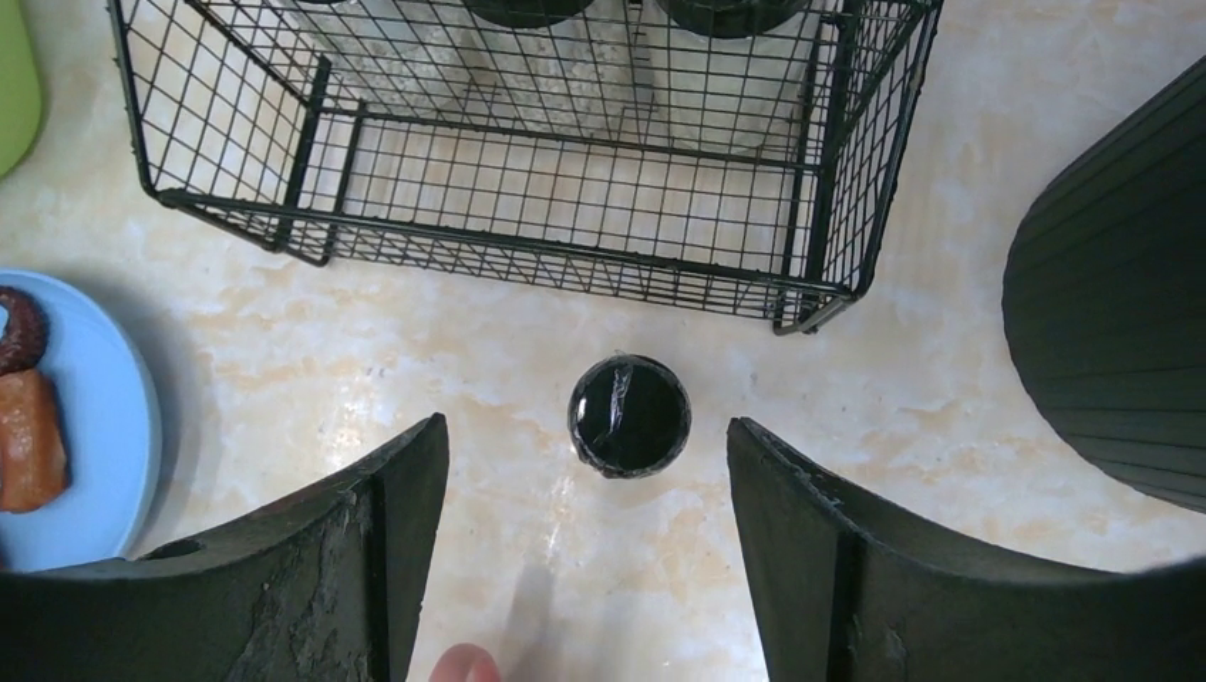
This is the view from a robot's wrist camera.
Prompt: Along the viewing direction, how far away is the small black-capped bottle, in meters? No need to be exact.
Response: Approximately 0.20 m

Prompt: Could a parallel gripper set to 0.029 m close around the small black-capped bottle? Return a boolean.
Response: False

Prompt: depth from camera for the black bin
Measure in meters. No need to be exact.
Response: Approximately 0.21 m

